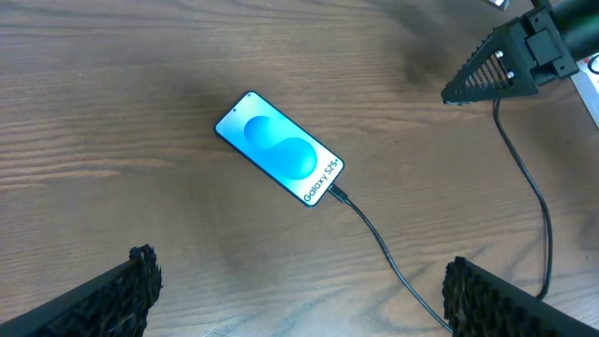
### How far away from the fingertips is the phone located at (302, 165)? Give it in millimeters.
279mm

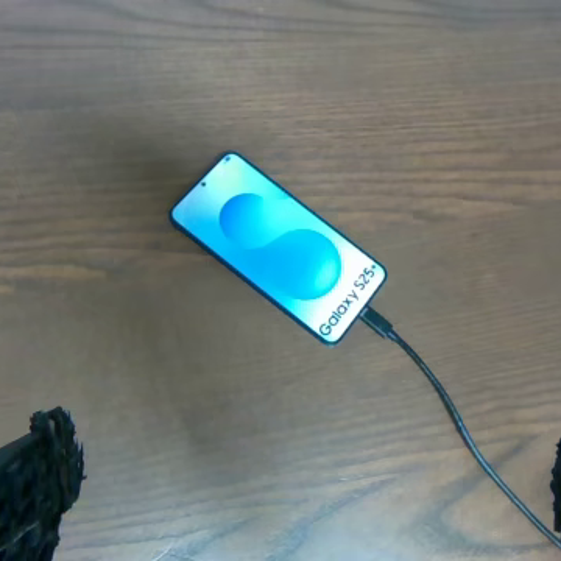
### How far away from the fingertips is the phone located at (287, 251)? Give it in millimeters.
287mm

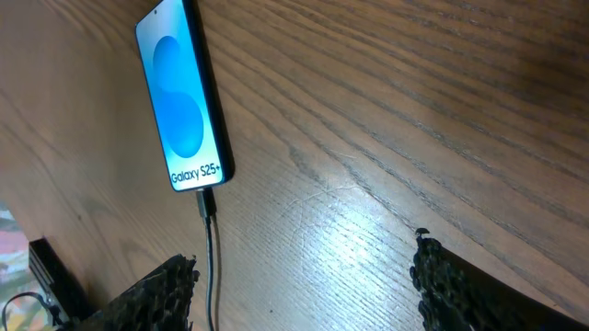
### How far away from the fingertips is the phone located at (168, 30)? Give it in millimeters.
226mm

